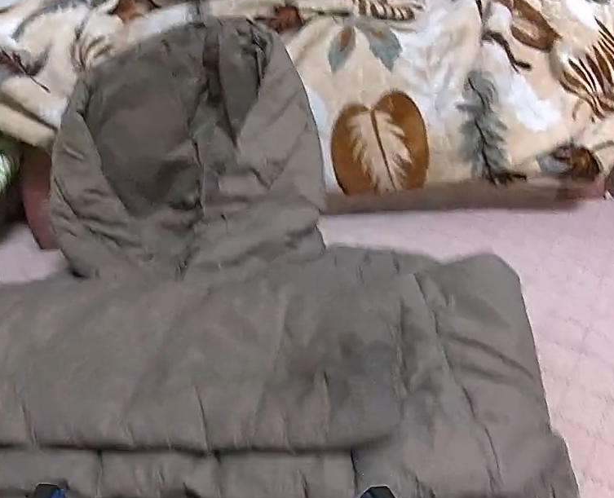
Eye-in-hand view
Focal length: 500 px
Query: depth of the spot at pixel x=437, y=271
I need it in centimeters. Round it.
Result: 35 cm
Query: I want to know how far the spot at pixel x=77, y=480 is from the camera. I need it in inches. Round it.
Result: 9 in
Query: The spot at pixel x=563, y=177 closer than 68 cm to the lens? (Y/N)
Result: Y
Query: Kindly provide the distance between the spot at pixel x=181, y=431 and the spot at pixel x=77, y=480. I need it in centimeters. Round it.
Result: 7 cm
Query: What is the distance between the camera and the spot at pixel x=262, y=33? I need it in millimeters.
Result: 474 mm
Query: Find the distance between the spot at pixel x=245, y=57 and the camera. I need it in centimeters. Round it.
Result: 48 cm
